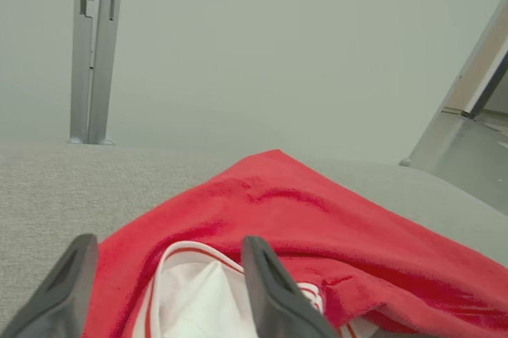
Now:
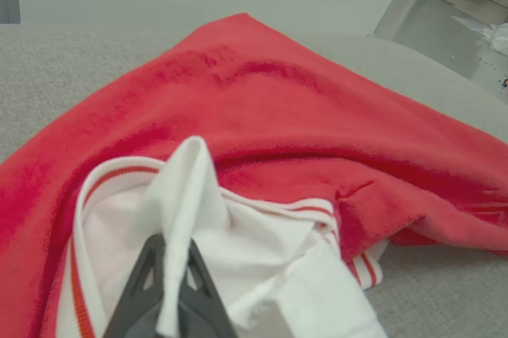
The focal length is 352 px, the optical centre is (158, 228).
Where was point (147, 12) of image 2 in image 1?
[204, 134]
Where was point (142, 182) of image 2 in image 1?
[194, 259]
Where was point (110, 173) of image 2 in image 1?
[176, 253]
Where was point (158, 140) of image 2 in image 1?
[207, 234]
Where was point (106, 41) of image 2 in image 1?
[173, 163]
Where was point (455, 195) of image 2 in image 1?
[434, 297]
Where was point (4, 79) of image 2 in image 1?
[104, 186]
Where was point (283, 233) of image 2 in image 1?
hidden
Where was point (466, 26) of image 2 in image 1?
out of view
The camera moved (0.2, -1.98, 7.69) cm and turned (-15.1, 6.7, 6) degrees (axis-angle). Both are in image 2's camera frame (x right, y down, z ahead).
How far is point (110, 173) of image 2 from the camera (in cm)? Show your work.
Same point in image 1: (176, 253)
Lens distortion: small
With the camera's turn undone = (176, 253) rotated by (15.1, -6.7, -6) degrees = (132, 160)
Disparity in x = 132 - 110 = 22 px
Pixels from centre = 132 - 158 = -26 px
Depth = (focal length × move right - pixels from centre × move ahead) / disparity = (352 × 0.2 - (-26) × 7.69) / 22 = (70.4 - (-199.94)) / 22 = 270.34 / 22 = 12.3 cm
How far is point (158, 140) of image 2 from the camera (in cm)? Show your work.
Same point in image 1: (207, 234)
Lens distortion: small
With the camera's turn undone = (207, 234) rotated by (15.1, -6.7, -6) degrees = (162, 137)
Disparity in x = 162 - 158 = 4 px, too small to triangulate
Depth by eye ≈ 15.2 cm
